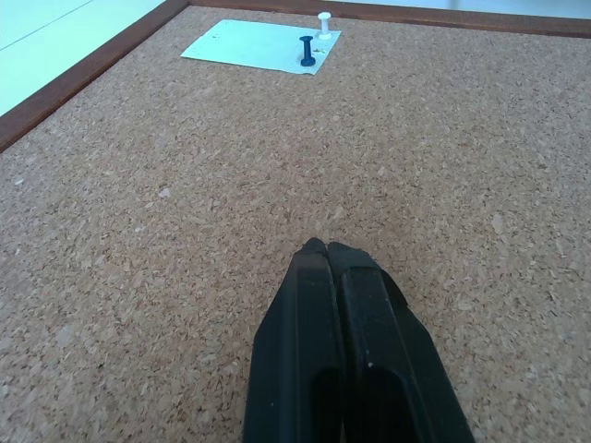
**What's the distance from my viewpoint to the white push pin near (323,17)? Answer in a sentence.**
The camera sees the white push pin near (323,17) at a depth of 0.192 meters.

